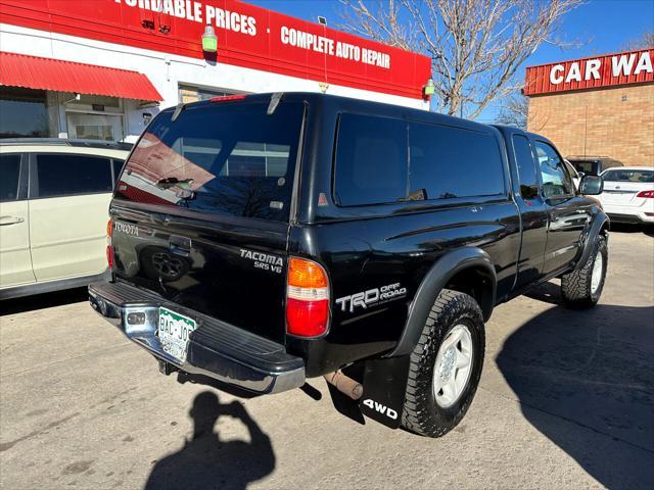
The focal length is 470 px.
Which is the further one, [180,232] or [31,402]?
[31,402]

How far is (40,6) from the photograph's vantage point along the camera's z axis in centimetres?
821

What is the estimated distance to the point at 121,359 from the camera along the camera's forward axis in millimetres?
3984

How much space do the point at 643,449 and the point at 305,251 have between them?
2.40m

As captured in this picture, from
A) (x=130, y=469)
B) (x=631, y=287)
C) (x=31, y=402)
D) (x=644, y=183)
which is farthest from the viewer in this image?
(x=644, y=183)

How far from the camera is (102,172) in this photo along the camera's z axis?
210 inches

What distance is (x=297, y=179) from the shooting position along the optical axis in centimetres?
219

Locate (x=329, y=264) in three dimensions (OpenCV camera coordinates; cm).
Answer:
(1, 9, 212)

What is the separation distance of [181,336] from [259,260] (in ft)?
2.27

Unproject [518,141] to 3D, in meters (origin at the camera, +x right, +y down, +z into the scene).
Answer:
(1.65, -0.89, 4.07)

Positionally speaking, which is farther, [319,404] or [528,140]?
[528,140]

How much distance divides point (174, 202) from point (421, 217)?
1413mm

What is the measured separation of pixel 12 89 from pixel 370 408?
9.02m

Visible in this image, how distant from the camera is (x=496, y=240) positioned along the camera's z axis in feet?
11.1

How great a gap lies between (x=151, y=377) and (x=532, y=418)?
9.09ft

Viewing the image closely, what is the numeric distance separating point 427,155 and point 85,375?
307cm

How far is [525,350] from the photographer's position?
167 inches

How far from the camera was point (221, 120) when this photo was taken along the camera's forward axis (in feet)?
9.08

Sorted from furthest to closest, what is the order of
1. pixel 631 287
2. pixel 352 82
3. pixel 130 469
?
1. pixel 352 82
2. pixel 631 287
3. pixel 130 469

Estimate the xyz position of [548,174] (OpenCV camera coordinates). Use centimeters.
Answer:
(211, -68, 450)

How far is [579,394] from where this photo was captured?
345 centimetres

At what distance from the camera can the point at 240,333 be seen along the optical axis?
93.4 inches

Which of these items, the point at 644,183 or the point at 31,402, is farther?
the point at 644,183
